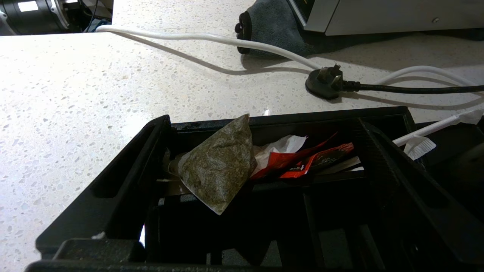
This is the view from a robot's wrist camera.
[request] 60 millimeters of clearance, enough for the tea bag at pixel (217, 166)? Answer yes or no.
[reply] Yes.
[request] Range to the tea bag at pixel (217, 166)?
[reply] Around 0.116 meters.
